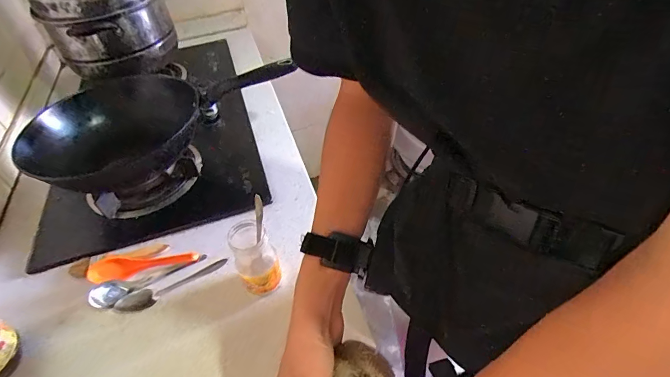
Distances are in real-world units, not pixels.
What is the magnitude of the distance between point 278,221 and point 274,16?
0.89m

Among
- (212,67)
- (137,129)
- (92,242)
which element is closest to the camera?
(92,242)

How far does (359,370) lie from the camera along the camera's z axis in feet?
1.16

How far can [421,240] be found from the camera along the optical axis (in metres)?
0.37

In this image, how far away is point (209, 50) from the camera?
1.08 meters

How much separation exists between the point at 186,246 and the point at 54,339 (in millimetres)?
224

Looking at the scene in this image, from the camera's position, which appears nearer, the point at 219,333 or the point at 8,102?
the point at 219,333

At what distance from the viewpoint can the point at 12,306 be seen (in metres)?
0.60

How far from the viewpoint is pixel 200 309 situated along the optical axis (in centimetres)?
57.7

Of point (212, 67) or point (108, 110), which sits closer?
point (108, 110)

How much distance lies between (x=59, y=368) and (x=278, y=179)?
0.44 metres

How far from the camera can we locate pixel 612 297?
20.5cm

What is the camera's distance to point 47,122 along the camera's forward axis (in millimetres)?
673

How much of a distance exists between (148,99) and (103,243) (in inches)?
13.23

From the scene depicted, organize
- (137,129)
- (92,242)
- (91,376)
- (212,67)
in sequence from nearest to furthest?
1. (91,376)
2. (92,242)
3. (137,129)
4. (212,67)

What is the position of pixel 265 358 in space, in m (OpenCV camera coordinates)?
(-0.097, 0.238, 0.527)

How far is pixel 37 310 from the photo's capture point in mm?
599

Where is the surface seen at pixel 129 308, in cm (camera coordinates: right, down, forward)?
(-30.8, 18.0, 56.3)

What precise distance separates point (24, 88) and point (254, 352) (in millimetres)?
911

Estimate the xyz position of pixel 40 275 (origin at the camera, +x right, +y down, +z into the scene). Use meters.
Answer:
(-0.513, 0.150, 0.653)

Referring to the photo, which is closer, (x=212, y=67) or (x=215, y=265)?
(x=215, y=265)

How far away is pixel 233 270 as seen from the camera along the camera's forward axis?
2.026 ft

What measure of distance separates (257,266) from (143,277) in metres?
0.22
